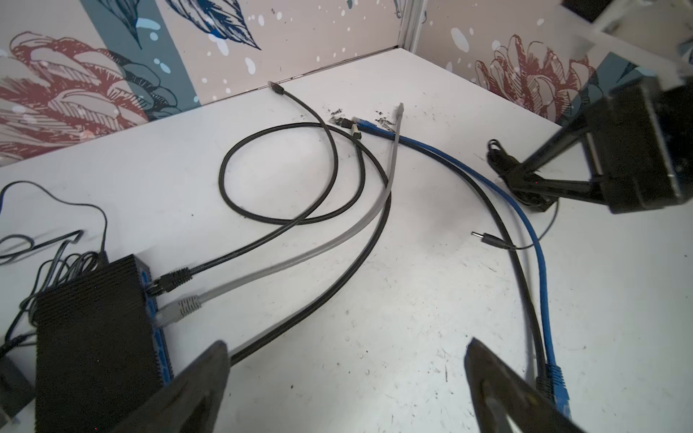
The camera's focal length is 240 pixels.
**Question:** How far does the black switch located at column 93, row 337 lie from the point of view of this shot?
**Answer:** about 7.1 inches

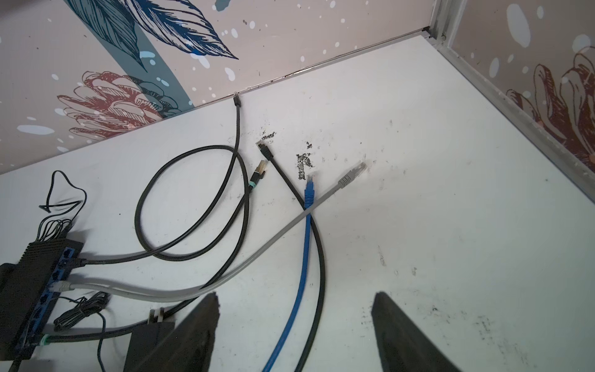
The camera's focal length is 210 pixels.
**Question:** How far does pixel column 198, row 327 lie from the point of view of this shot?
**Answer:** about 3.0 inches

